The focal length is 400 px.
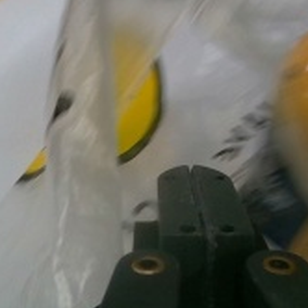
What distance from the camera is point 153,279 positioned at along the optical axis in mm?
67

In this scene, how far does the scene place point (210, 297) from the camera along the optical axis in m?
0.078

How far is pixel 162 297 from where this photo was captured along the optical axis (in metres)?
0.061

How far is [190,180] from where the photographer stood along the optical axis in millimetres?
111

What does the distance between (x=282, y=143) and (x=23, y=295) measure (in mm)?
154

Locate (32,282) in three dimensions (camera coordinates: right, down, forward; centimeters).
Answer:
(-6.5, 6.9, 21.1)

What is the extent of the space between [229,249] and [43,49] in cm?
27.7

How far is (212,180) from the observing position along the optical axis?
10.8cm

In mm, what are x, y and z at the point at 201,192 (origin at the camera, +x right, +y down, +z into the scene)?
(12, 9, 98)

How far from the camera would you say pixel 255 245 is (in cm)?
8.0

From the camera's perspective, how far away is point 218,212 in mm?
88

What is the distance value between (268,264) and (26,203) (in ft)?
0.629

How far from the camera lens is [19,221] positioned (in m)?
0.230
